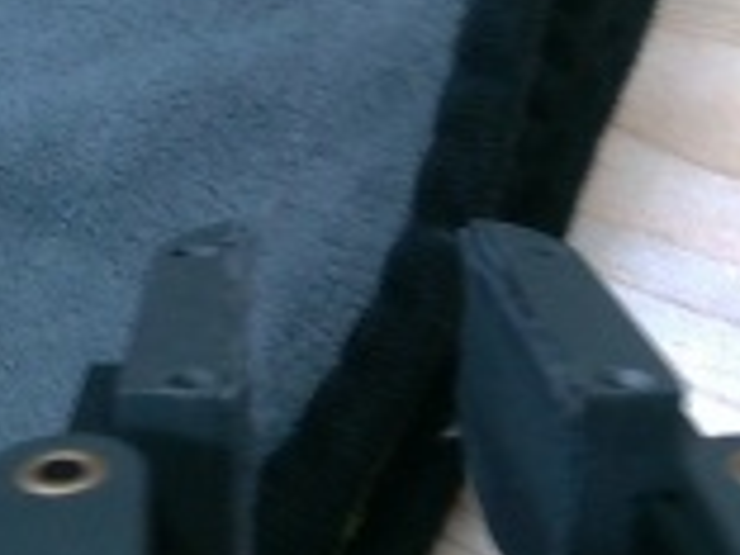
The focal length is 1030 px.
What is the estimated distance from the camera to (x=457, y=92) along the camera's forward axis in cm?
12.1

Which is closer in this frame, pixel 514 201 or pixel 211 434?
pixel 211 434

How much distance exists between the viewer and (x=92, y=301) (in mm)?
132

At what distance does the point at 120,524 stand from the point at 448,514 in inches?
2.51

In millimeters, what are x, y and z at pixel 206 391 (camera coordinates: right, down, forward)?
(-12, 8, 72)

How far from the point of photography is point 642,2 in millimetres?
150

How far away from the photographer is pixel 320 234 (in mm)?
117

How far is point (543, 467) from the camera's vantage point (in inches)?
3.13

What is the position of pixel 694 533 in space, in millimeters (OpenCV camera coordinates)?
(21, 17, 69)

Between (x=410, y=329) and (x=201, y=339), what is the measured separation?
0.032 metres

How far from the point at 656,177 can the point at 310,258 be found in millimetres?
52

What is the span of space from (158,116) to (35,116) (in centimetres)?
2.4

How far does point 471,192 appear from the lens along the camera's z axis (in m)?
0.114

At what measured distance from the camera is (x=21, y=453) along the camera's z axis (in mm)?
70

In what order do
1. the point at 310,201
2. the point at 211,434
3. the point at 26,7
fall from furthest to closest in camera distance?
the point at 26,7, the point at 310,201, the point at 211,434

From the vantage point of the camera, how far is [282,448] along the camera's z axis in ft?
0.336

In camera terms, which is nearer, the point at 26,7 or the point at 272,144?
the point at 272,144

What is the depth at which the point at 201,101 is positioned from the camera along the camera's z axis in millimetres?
147

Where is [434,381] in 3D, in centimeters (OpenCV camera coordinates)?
(0.7, 1.1, 11.3)

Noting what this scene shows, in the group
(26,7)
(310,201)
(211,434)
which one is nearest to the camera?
(211,434)

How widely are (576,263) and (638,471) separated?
0.024m
